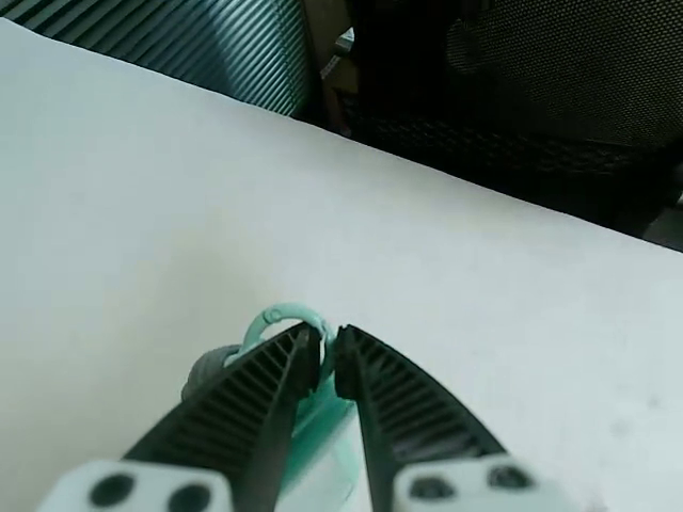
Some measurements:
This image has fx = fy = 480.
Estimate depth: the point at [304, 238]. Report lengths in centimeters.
38.5

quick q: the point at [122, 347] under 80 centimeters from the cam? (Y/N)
Y

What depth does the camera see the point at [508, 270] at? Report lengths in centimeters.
36.8

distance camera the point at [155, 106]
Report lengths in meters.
0.452

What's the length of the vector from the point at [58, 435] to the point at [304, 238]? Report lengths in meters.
0.214

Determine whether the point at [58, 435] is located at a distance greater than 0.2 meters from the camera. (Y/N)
Y

